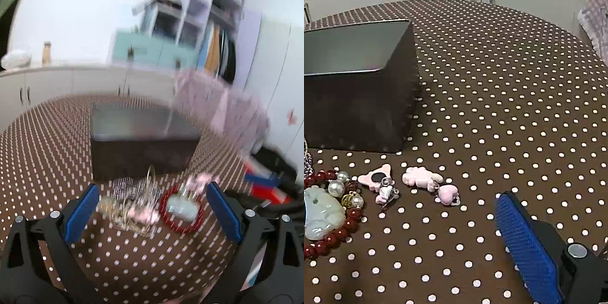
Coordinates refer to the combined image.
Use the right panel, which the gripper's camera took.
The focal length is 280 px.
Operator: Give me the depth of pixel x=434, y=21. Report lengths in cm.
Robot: About 38.6 cm.
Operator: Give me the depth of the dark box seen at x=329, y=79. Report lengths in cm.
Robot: About 15.3 cm.
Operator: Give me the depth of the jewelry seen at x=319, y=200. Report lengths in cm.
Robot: About 15.9 cm.
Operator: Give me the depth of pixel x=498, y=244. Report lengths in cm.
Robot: About 14.9 cm.
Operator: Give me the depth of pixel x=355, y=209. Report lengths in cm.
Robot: About 15.8 cm.
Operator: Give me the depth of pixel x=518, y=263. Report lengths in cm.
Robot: About 9.6 cm.
